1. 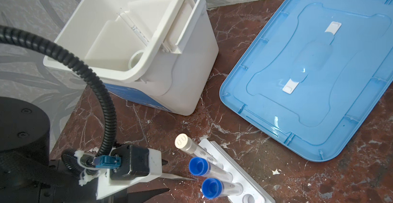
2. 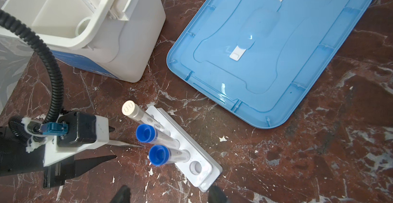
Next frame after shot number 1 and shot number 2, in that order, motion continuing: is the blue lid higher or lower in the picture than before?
Higher.
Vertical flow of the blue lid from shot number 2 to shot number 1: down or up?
Down.
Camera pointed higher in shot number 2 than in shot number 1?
No.
